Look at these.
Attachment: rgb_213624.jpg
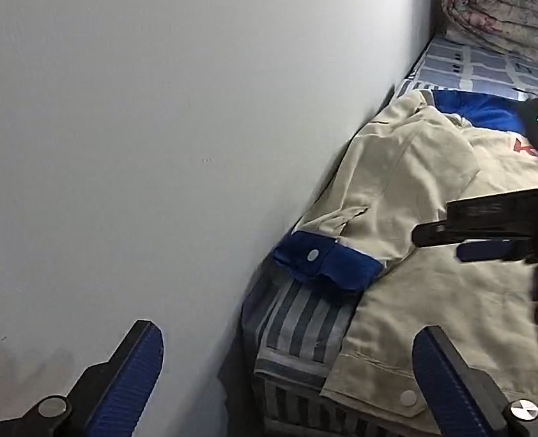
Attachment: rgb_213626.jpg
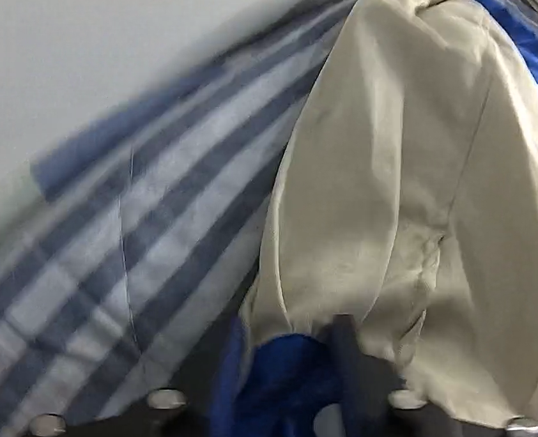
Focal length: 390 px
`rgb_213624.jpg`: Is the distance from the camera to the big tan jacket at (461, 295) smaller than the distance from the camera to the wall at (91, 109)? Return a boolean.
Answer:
False
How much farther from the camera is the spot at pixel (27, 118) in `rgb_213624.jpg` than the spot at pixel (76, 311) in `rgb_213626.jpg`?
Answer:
0.031 m
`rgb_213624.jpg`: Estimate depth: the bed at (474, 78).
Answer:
0.894 m
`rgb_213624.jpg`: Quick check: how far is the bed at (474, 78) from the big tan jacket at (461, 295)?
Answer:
0.785 m
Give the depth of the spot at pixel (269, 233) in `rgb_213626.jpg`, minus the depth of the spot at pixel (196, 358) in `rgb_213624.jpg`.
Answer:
-0.176 m
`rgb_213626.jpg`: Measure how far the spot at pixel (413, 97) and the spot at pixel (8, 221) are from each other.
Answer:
0.199 m
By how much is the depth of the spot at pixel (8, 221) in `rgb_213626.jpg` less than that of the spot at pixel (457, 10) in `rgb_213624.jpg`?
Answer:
1.000 m
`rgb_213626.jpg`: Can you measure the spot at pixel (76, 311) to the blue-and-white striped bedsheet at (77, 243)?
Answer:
0.023 m
